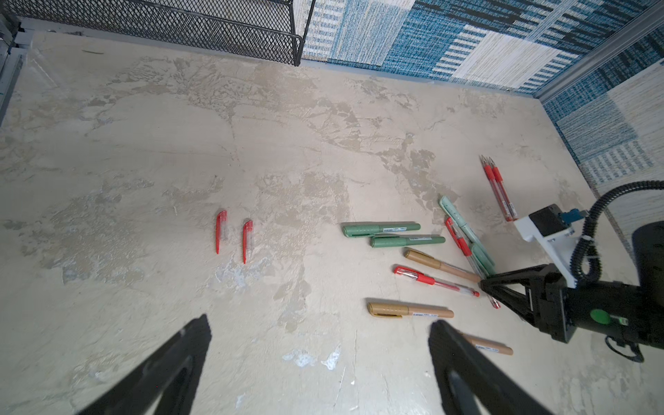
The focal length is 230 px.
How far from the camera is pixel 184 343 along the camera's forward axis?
0.242 ft

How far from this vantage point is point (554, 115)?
699 millimetres

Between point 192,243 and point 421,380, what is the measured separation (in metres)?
0.336

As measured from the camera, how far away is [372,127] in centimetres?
44.4

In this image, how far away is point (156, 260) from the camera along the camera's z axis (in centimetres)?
26.8

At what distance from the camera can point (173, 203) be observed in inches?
11.62

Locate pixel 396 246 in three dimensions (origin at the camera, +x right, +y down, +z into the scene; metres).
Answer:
(0.120, 0.066, 0.358)

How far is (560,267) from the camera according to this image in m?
0.288

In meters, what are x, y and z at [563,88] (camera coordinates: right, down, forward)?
(0.701, -0.300, 0.662)

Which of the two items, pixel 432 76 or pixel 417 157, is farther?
pixel 432 76

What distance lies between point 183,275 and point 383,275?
26.1cm

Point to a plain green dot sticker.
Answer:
[598,316]

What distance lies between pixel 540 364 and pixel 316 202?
1.383 ft

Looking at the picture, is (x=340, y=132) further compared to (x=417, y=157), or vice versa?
(x=417, y=157)

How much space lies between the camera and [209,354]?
0.821 feet

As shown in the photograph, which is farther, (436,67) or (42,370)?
(436,67)

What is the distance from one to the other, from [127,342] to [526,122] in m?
0.897

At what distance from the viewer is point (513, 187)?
500 millimetres
